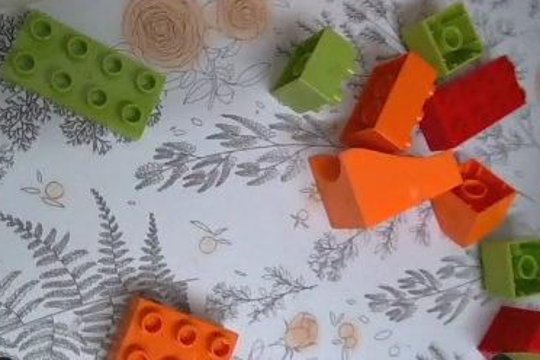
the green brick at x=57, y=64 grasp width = 31 mm
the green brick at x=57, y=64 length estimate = 63 mm
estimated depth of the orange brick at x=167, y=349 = 235 mm
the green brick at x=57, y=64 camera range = 239 mm
